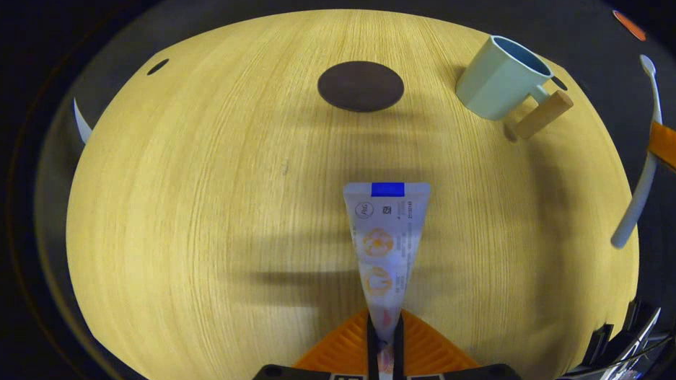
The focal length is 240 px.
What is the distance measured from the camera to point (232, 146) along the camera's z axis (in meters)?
0.213

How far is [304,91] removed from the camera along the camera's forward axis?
0.232m

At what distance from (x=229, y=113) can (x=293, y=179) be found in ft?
0.425

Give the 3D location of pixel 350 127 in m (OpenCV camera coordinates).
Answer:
(0.010, -0.067, 0.211)

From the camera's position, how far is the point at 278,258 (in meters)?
0.175

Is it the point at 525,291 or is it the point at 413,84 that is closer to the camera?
the point at 525,291

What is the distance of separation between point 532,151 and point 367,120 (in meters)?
0.201

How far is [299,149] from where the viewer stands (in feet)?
0.676

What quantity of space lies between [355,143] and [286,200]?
3.27 inches

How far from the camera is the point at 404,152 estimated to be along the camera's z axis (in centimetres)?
20.0

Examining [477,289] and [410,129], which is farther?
[410,129]

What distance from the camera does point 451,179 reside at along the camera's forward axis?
0.190 meters

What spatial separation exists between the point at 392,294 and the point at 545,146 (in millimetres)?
292

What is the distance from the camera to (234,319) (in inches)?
6.27

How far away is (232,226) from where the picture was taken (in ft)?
0.611

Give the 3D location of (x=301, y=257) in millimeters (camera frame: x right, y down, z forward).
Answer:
(-31, 59, 175)

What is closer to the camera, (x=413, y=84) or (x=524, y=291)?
(x=524, y=291)

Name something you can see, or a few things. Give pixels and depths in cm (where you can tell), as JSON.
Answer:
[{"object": "wooden desktop", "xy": [195, 223], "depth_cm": 18.9}, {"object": "cup", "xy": [498, 79]}, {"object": "white toothpaste tube", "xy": [386, 239]}, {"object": "toothbrush", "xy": [637, 203]}, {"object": "dark round coaster", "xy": [361, 86]}]
